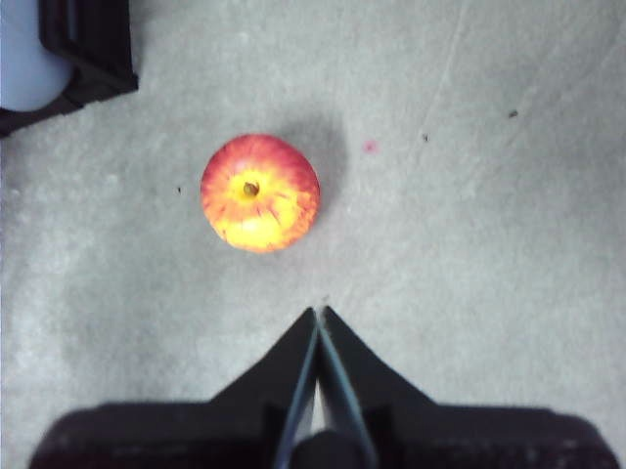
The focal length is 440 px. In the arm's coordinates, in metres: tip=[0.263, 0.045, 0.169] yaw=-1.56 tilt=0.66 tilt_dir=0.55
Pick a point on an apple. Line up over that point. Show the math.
Apple: pixel (259, 192)
Going straight down, the gripper lands at: (413, 317)
Offset right in the image ≈ -0.079 m
Offset up in the image ≈ 0.073 m
Image right, in the arm's axes = (cos(yaw), sin(yaw)) = (cos(-1.56), sin(-1.56)) = (0.011, -1.000)
Image up, in the arm's axes = (-sin(yaw), cos(yaw)) = (1.000, 0.011)
Move = offset right * image right + offset up * image up = -0.079 * (0.011, -1.000) + 0.073 * (1.000, 0.011) = (0.072, 0.080) m
Goal = tip + move = (0.263, 0.045) + (0.072, 0.080) = (0.335, 0.125) m
Distance to move = sqrt(0.072^2 + 0.080^2) = 0.108 m
Lined up before the move (within 0.02 m)? 0.108 >= 0.02, so no
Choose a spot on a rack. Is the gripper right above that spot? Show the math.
Rack: pixel (84, 43)
Going straight down, the gripper lands at: (413, 317)
Offset right in the image ≈ -0.239 m
Offset up in the image ≈ 0.209 m
Image right, in the arm's axes = (cos(yaw), sin(yaw)) = (cos(-1.56), sin(-1.56)) = (0.011, -1.000)
Image up, in the arm's axes = (-sin(yaw), cos(yaw)) = (1.000, 0.011)
Move = offset right * image right + offset up * image up = -0.239 * (0.011, -1.000) + 0.209 * (1.000, 0.011) = (0.206, 0.241) m
Goal = tip + move = (0.263, 0.045) + (0.206, 0.241) = (0.469, 0.286) m
Distance to move = sqrt(0.206^2 + 0.241^2) = 0.317 m
Lined up (within 0.02 m)? 0.317 >= 0.02, so no
